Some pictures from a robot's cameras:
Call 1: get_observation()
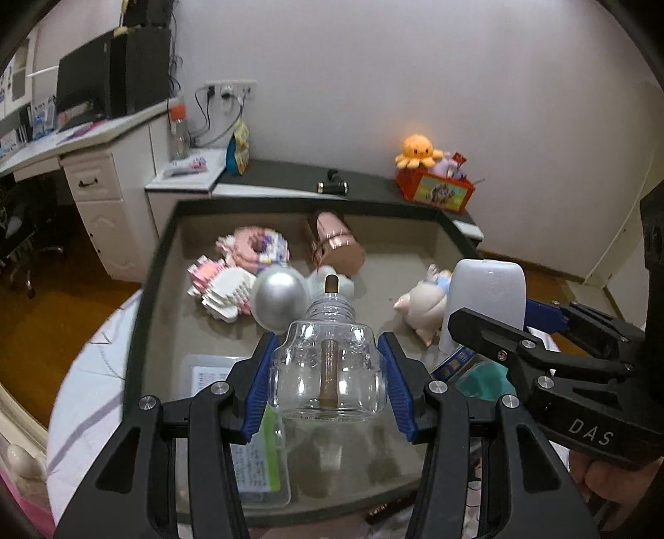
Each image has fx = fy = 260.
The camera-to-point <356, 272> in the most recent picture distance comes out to 233 mm.
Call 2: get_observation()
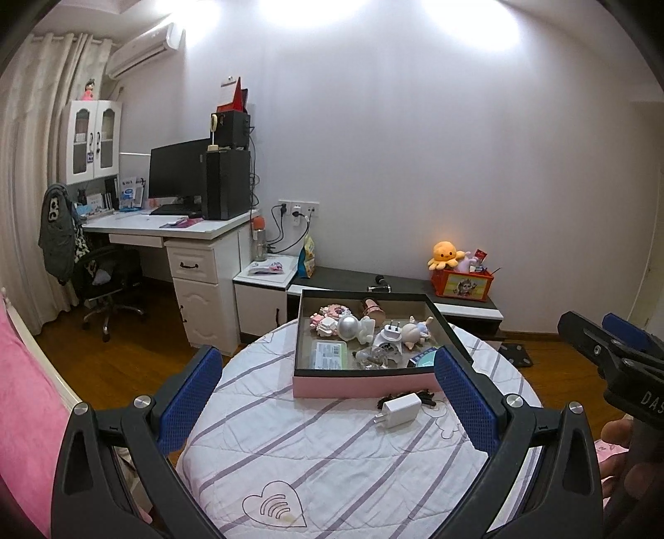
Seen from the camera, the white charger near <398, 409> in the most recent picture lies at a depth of 291 mm.
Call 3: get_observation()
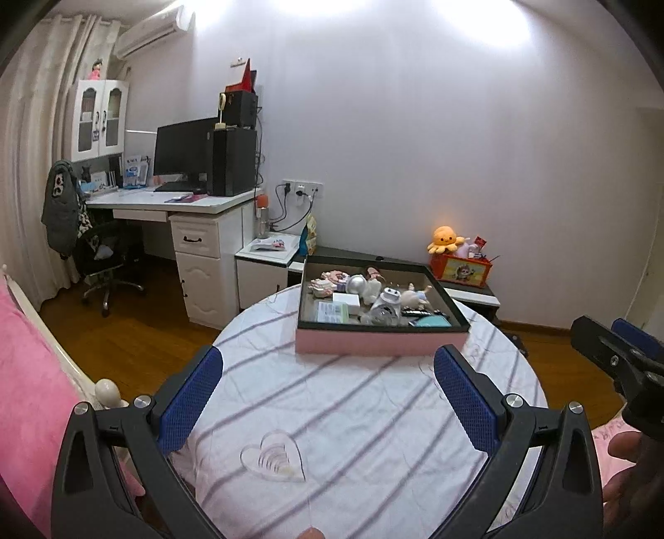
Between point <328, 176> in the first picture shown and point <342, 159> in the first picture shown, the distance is 173 mm.
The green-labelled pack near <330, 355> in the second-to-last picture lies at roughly 385 mm from the camera.
